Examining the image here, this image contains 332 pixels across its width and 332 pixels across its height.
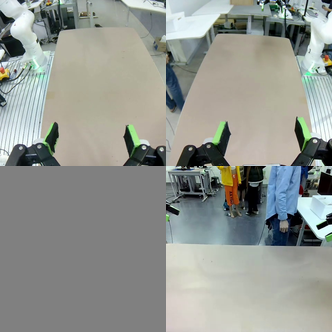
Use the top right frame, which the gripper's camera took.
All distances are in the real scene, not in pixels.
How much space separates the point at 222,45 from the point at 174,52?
3.280 feet

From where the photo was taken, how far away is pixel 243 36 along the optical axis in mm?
1102

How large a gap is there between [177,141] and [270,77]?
60.3 cm

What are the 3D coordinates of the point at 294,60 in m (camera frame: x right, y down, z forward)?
(0.354, -0.172, 0.926)

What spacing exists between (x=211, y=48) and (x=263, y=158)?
31.96 inches

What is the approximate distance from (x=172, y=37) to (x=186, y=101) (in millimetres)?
850

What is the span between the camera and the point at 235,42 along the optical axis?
1.003 meters

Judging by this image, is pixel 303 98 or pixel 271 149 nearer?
pixel 271 149

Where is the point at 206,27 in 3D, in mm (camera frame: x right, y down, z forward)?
(-464, -614, 1229)

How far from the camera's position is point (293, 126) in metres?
0.547

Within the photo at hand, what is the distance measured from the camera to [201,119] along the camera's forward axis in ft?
1.688

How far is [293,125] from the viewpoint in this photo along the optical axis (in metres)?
0.553

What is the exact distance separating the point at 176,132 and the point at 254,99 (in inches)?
15.98

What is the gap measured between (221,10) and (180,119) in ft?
5.823

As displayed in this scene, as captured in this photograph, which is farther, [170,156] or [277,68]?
[277,68]

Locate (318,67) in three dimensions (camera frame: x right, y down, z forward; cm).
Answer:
(59.7, -13.2, 97.1)

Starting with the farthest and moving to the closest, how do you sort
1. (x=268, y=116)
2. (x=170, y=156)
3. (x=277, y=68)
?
(x=277, y=68) > (x=268, y=116) > (x=170, y=156)

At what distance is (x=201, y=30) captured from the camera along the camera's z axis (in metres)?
1.152

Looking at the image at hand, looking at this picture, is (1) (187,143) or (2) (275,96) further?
(2) (275,96)

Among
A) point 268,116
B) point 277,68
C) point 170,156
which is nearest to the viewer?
point 170,156

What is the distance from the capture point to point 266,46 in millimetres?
1017

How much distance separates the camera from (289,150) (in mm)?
462

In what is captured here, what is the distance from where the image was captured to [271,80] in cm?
74.1
